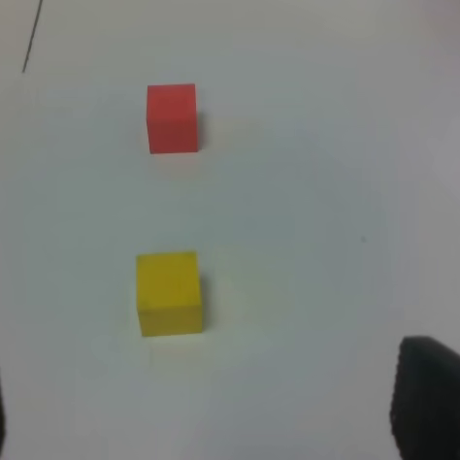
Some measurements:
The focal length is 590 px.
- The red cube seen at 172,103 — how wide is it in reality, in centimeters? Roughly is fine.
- 4 centimeters.
